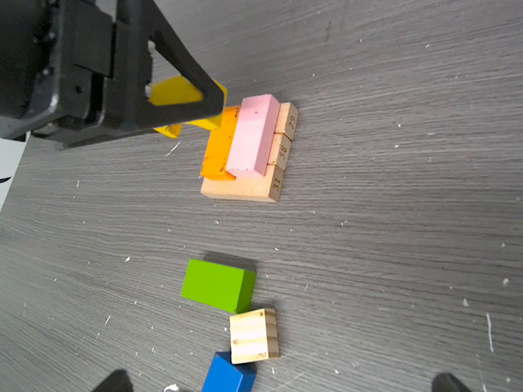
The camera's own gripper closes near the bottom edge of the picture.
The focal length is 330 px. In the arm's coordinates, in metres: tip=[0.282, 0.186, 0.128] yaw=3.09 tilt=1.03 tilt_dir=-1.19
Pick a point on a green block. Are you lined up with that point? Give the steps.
Green block: at (217, 285)
Spot straight below the gripper: (397, 373)
Error right in the picture ≈ -0.120 m
Error up in the picture ≈ 0.055 m
Picture right, in the arm's axes = (cos(yaw), sin(yaw)) = (cos(3.09), sin(3.09)) = (-0.999, 0.052)
Picture up, in the arm's axes = (-sin(yaw), cos(yaw)) = (-0.052, -0.999)
Move = error right × picture right + error up × picture up = -0.120 × (-0.999, 0.052) + 0.055 × (-0.052, -0.999) = (0.117, -0.061) m
Goal = tip + move = (0.282, 0.186) + (0.117, -0.061) = (0.399, 0.125) m
Distance to move = √(0.117² + (-0.061)²) = 0.132 m
Lined up (within 0.02 m)? 0.132 ≥ 0.02, so no
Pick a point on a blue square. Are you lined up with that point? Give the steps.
Blue square: at (227, 386)
Spot straight below the gripper: (397, 373)
Error right in the picture ≈ -0.108 m
Error up in the picture ≈ -0.008 m
Picture right, in the arm's axes = (cos(yaw), sin(yaw)) = (cos(3.09), sin(3.09)) = (-0.999, 0.052)
Picture up, in the arm's axes = (-sin(yaw), cos(yaw)) = (-0.052, -0.999)
Move = error right × picture right + error up × picture up = -0.108 × (-0.999, 0.052) + (-0.008) × (-0.052, -0.999) = (0.108, 0.002) m
Goal = tip + move = (0.282, 0.186) + (0.108, 0.002) = (0.390, 0.188) m
Distance to move = √(0.108² + 0.002²) = 0.108 m
Lined up (within 0.02 m)? 0.108 ≥ 0.02, so no
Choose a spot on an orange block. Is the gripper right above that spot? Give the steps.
Orange block: at (220, 136)
Spot straight below the gripper: (397, 373)
Error right in the picture ≈ -0.112 m
Error up in the picture ≈ 0.165 m
Picture right, in the arm's axes = (cos(yaw), sin(yaw)) = (cos(3.09), sin(3.09)) = (-0.999, 0.052)
Picture up, in the arm's axes = (-sin(yaw), cos(yaw)) = (-0.052, -0.999)
Move = error right × picture right + error up × picture up = -0.112 × (-0.999, 0.052) + 0.165 × (-0.052, -0.999) = (0.103, -0.171) m
Goal = tip + move = (0.282, 0.186) + (0.103, -0.171) = (0.385, 0.015) m
Distance to move = √(0.103² + (-0.171)²) = 0.200 m
Lined up (within 0.02 m)? 0.200 ≥ 0.02, so no
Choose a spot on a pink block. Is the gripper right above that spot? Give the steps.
Pink block: at (250, 149)
Spot straight below the gripper: (397, 373)
Error right in the picture ≈ -0.081 m
Error up in the picture ≈ 0.144 m
Picture right, in the arm's axes = (cos(yaw), sin(yaw)) = (cos(3.09), sin(3.09)) = (-0.999, 0.052)
Picture up, in the arm's axes = (-sin(yaw), cos(yaw)) = (-0.052, -0.999)
Move = error right × picture right + error up × picture up = -0.081 × (-0.999, 0.052) + 0.144 × (-0.052, -0.999) = (0.073, -0.148) m
Goal = tip + move = (0.282, 0.186) + (0.073, -0.148) = (0.355, 0.038) m
Distance to move = √(0.073² + (-0.148)²) = 0.165 m
Lined up (within 0.02 m)? 0.165 ≥ 0.02, so no
